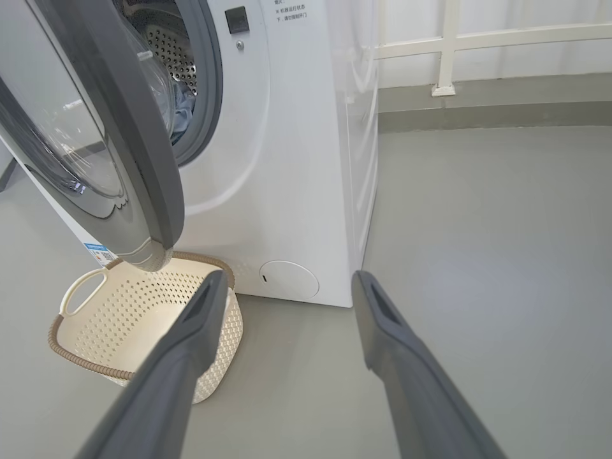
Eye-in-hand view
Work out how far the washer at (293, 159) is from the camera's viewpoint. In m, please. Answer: 0.369 metres
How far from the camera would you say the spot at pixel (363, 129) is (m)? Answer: 0.496 metres
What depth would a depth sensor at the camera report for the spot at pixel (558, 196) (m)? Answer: 0.683 metres
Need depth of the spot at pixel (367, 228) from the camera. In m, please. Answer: 0.638 metres
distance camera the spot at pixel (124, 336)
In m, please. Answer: 0.563 metres
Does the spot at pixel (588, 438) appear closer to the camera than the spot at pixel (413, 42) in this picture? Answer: yes
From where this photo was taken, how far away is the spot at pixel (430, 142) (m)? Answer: 0.943 metres
